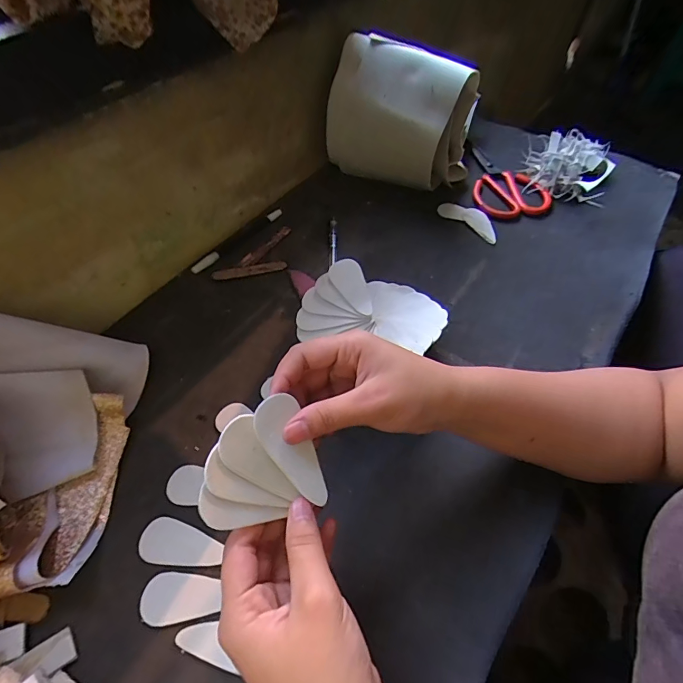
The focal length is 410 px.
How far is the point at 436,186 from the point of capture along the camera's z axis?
0.572 metres

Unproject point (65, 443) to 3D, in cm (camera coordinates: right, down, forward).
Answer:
(-22.8, 8.4, 34.1)

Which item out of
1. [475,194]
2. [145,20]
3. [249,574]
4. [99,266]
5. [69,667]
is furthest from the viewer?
[475,194]

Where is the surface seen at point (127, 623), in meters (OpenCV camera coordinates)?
(-0.148, 0.194, 0.284)

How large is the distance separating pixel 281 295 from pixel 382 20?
1.282 ft

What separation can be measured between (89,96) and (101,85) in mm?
14

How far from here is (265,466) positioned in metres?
0.240

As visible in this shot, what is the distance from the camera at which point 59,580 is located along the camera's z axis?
28.1 centimetres

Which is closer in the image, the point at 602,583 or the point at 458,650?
the point at 458,650

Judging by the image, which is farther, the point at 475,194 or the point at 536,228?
the point at 475,194

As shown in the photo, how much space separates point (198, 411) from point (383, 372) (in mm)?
217

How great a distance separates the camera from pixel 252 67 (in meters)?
0.442

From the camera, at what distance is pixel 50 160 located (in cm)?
33.9

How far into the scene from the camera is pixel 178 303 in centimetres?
46.5

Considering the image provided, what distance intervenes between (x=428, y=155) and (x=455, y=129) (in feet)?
0.147

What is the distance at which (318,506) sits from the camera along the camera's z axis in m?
0.246

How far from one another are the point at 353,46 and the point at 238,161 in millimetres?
204

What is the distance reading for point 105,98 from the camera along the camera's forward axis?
0.357m

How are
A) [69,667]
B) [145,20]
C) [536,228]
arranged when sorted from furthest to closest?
[536,228] > [145,20] > [69,667]

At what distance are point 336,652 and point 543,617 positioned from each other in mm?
368

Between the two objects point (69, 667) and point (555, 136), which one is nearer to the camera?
point (69, 667)

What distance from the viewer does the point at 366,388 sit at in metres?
0.246

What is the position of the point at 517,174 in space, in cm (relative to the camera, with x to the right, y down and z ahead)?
(25.3, -24.0, 59.3)
